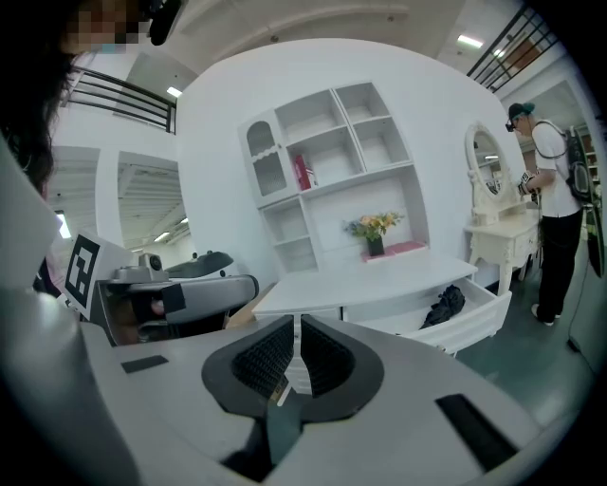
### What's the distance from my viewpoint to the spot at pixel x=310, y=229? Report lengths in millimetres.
About 843 mm.

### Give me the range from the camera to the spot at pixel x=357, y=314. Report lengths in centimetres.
About 50.3 cm.

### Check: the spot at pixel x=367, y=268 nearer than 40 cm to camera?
No.

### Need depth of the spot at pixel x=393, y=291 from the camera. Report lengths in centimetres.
About 47.2 cm.

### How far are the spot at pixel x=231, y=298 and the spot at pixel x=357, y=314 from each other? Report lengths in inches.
About 21.0 in.

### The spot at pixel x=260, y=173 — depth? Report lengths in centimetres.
About 84.4 cm.

